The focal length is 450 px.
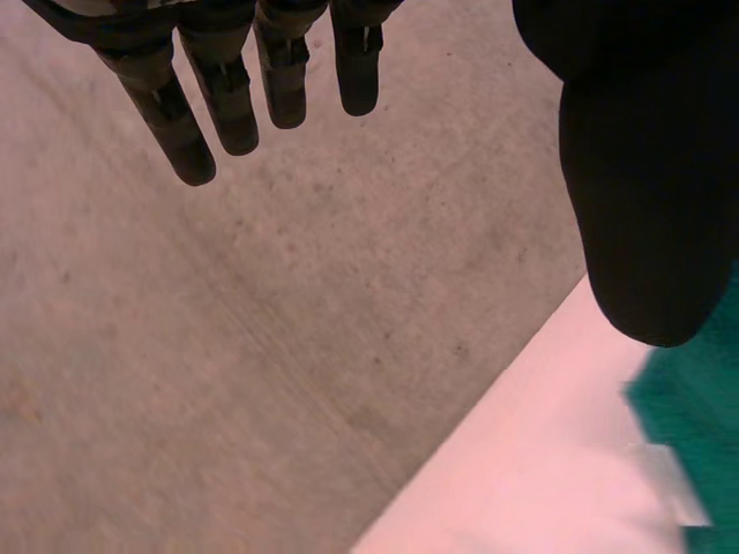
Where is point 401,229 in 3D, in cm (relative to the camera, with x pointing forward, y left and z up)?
(70.9, -4.8, 8.1)

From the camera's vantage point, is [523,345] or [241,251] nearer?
[241,251]

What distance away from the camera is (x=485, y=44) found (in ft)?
2.817

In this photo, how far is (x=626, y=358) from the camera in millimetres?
490

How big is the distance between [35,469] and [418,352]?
48.4 centimetres

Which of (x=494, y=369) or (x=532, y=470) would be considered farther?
(x=494, y=369)

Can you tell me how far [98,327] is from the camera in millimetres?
543

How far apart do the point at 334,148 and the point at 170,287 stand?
0.319 m

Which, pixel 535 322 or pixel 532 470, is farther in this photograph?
pixel 535 322

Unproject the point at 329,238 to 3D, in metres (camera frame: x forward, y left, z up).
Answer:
(0.667, 0.060, 0.063)

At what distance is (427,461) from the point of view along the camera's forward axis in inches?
25.10

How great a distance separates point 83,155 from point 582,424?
67.2cm

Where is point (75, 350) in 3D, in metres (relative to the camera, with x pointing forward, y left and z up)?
(0.530, 0.348, -0.082)

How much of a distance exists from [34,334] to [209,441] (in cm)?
23.8

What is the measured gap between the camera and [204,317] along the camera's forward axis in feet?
1.923

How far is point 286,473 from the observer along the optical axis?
57.5cm

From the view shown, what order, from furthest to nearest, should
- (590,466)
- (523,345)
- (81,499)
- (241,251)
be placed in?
1. (523,345)
2. (241,251)
3. (81,499)
4. (590,466)

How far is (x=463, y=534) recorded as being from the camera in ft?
1.434

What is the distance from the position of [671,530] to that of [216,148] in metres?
0.647

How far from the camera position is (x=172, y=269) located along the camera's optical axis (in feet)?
1.925

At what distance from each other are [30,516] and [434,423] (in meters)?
0.491

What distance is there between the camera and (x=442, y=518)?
0.488m

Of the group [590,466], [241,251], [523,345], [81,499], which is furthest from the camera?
[523,345]
